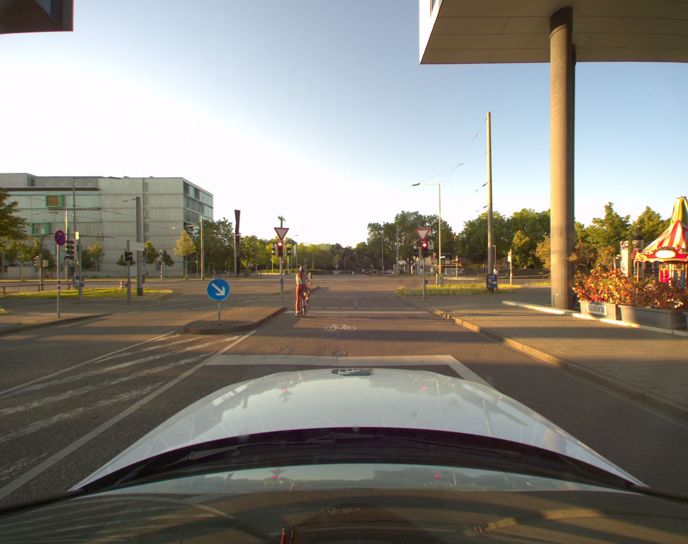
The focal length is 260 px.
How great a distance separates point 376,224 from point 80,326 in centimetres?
6415

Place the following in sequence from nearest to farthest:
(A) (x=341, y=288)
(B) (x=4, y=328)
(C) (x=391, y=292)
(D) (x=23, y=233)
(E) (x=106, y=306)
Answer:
1. (B) (x=4, y=328)
2. (E) (x=106, y=306)
3. (C) (x=391, y=292)
4. (A) (x=341, y=288)
5. (D) (x=23, y=233)

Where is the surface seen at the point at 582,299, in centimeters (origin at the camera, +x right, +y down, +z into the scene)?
(695, 85, 765)

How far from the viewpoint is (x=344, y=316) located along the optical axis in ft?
29.7

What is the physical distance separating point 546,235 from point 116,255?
9089 cm

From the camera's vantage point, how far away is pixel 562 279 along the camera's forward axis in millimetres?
9235

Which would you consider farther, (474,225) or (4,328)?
(474,225)

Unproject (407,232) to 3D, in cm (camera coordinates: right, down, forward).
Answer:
(1586, -1021, 6929)

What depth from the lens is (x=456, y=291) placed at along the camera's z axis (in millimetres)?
16786

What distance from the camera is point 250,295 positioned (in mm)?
17127

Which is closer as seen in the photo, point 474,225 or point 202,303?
point 202,303

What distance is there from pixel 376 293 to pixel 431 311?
7.72 metres

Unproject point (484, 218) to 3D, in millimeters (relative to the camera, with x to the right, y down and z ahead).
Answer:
(35717, -13533, 67991)

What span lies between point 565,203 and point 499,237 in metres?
56.3

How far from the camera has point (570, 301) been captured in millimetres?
9148

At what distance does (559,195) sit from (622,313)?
15.5 ft

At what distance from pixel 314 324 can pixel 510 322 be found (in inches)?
217

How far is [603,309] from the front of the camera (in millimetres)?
6990

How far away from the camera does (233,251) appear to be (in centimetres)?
6090

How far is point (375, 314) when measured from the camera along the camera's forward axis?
944cm

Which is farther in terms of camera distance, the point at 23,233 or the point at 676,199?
the point at 23,233

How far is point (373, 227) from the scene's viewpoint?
66450mm

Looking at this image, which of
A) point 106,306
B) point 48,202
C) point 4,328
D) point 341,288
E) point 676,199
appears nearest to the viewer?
point 4,328
